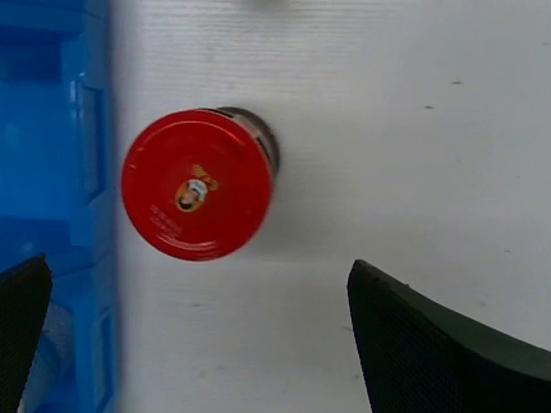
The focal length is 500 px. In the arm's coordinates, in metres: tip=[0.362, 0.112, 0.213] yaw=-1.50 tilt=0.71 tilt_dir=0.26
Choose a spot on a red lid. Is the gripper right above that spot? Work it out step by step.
Red lid: at (197, 178)
Spot straight below the gripper: (229, 221)
Gap right in the image ≈ -0.014 m
Gap up in the image ≈ 0.018 m
Image right, in the arm's axes = (cos(yaw), sin(yaw)) = (cos(-1.50), sin(-1.50)) = (0.071, -0.997)
Image up, in the arm's axes = (-sin(yaw), cos(yaw)) = (0.997, 0.071)
Move = gap right × image right + gap up × image up = -0.014 × (0.071, -0.997) + 0.018 × (0.997, 0.071) = (0.017, 0.015) m
Goal = tip + move = (0.362, 0.112) + (0.017, 0.015) = (0.379, 0.127) m
Length of the move = √(0.017² + 0.015²) = 0.023 m
Lined up (within 0.02 m)? 0.023 ≥ 0.02, so no
